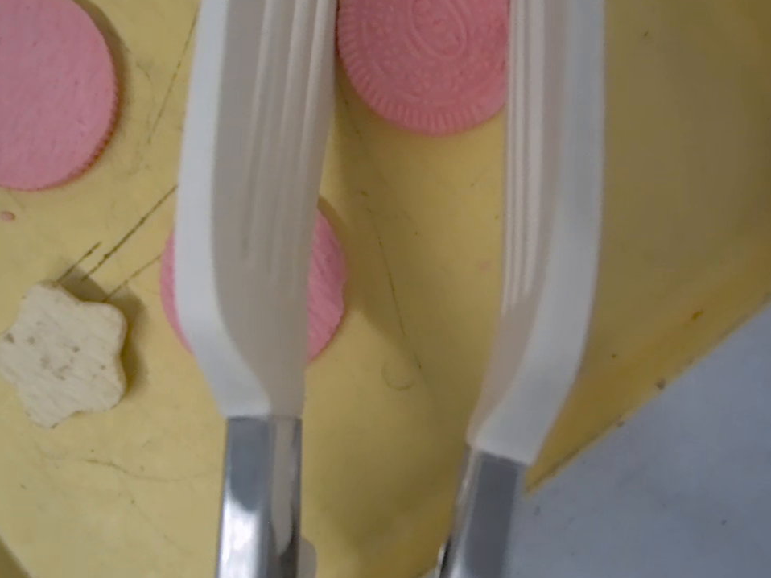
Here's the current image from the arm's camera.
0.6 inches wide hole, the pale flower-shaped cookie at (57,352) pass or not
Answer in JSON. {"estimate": false}
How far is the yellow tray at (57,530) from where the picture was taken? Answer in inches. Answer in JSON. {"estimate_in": 5.2}
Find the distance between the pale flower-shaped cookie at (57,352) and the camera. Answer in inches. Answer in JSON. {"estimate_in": 4.8}
